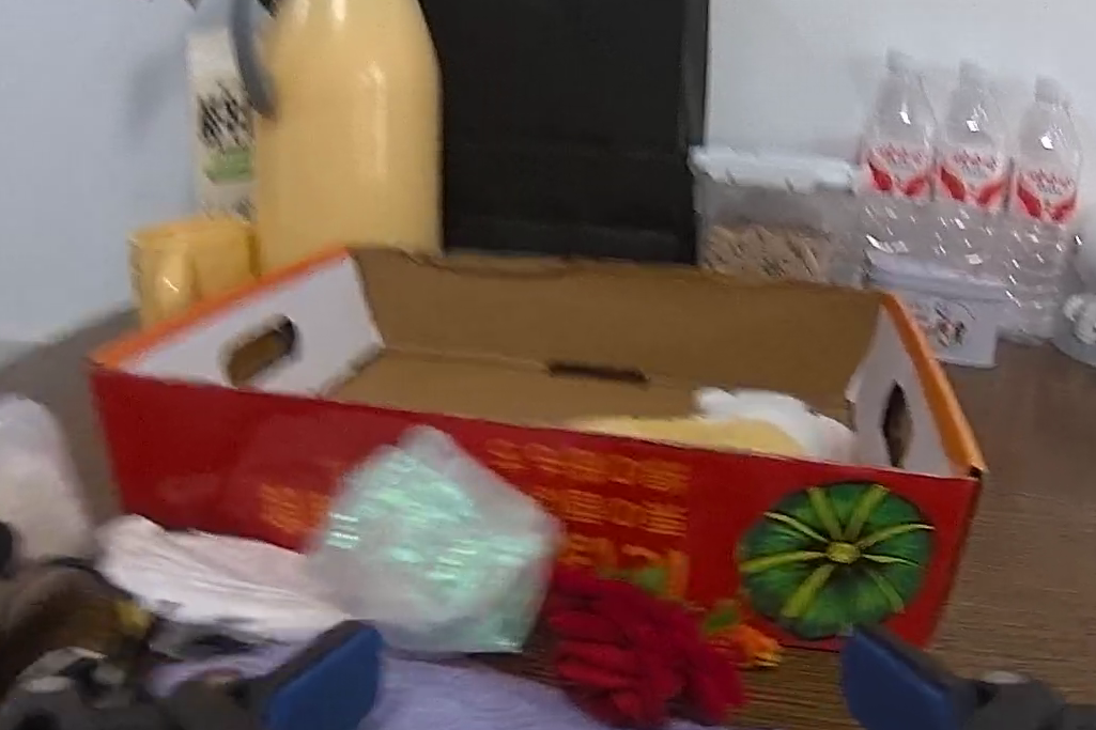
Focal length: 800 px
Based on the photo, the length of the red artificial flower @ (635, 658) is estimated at 0.053m.
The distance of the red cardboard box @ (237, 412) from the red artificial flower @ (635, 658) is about 0.162m.
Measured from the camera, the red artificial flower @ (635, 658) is 0.192m away.
